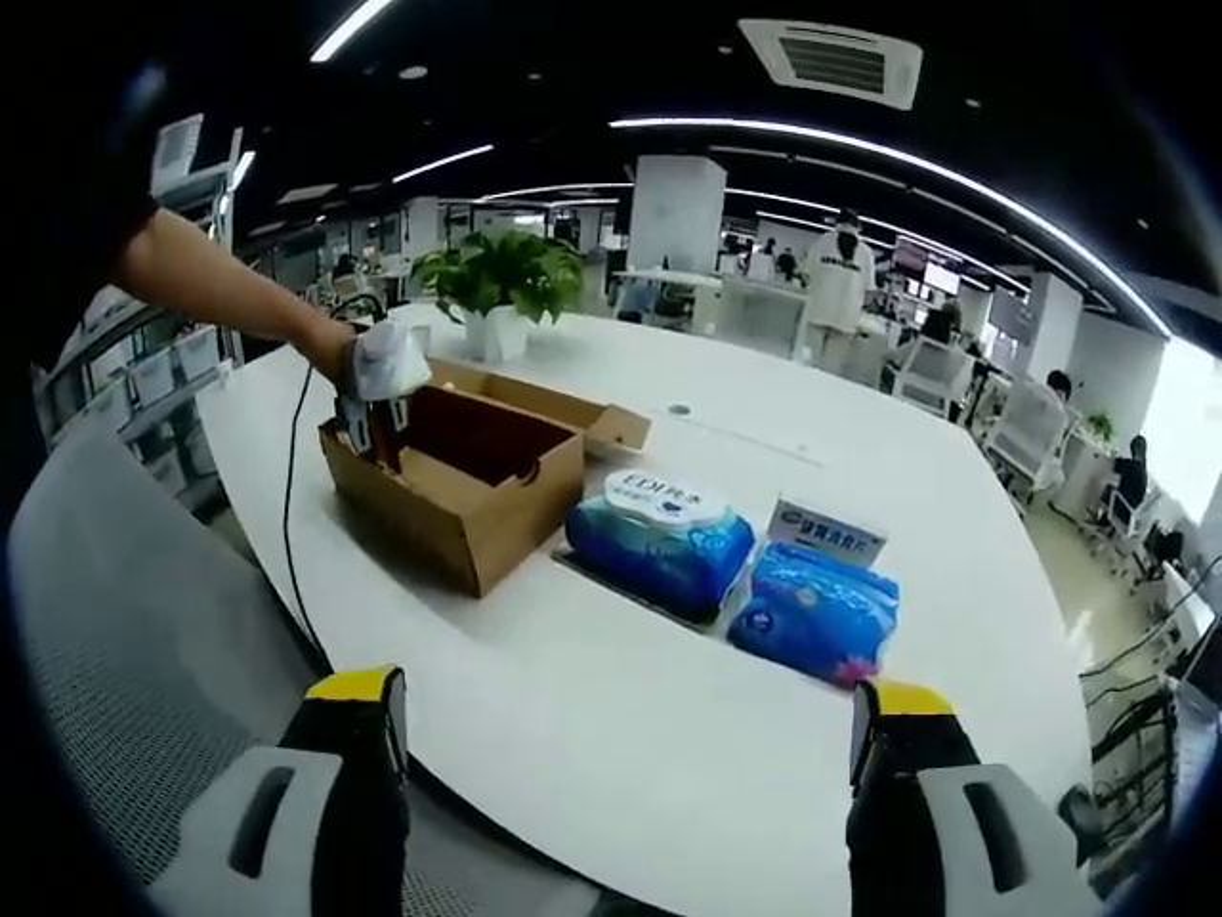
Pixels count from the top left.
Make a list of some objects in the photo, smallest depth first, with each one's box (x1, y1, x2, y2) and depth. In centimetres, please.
- blue wet wipes pack: [727, 543, 899, 688], 26.7 cm
- blue wet wipes pack: [565, 472, 754, 623], 30.4 cm
- brown cardboard box: [430, 359, 651, 449], 42.5 cm
- brown cardboard box: [319, 386, 584, 596], 44.2 cm
- green potted plant: [412, 229, 582, 363], 69.8 cm
- white office chair: [892, 338, 968, 418], 210.3 cm
- computer monitor: [924, 262, 960, 294], 219.1 cm
- computer monitor: [892, 237, 928, 277], 225.1 cm

